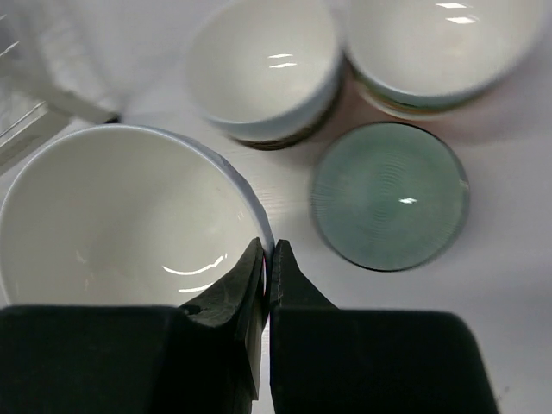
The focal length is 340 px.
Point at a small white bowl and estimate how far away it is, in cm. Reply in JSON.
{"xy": [263, 60], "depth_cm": 26.8}
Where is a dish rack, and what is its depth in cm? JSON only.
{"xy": [50, 105], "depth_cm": 31.0}
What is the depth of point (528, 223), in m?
0.277
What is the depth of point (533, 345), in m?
0.271
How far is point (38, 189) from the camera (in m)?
0.144
